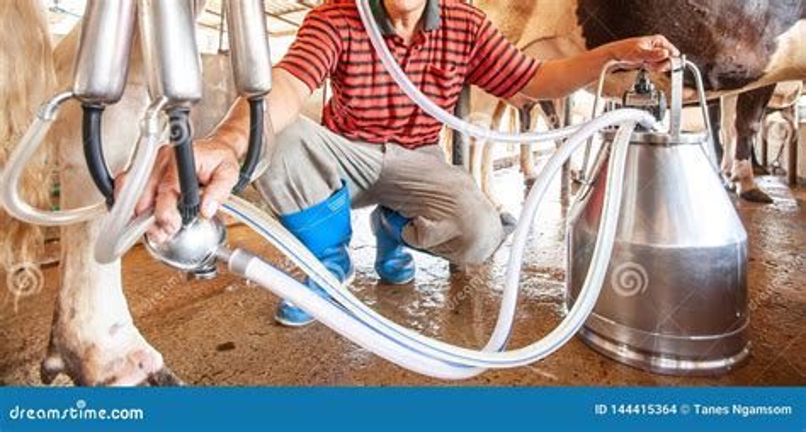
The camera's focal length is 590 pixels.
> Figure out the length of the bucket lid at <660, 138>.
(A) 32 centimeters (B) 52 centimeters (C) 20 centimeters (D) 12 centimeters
C
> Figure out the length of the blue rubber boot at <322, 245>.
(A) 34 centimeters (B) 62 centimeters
A
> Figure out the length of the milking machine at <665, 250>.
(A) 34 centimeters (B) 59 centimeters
B
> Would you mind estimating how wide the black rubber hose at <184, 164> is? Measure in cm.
2 centimeters
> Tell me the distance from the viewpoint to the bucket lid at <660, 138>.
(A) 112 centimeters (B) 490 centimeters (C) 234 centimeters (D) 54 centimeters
A
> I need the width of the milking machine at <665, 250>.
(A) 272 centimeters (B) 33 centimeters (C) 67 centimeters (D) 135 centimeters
B
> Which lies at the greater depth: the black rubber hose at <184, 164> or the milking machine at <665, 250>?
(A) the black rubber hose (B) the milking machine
B
